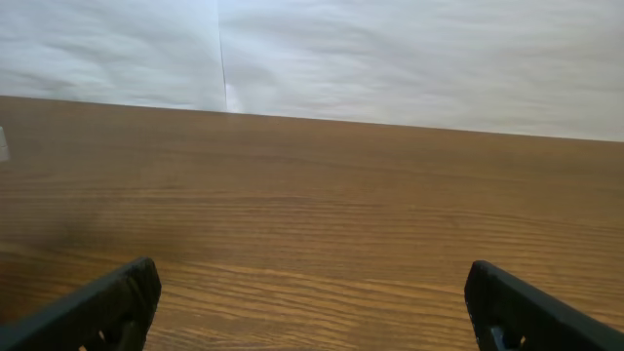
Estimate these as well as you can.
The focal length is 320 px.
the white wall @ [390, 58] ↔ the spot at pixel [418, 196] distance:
26.7 centimetres
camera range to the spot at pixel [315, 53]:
56.6 centimetres
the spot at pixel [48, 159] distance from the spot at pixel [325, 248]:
43.9 centimetres
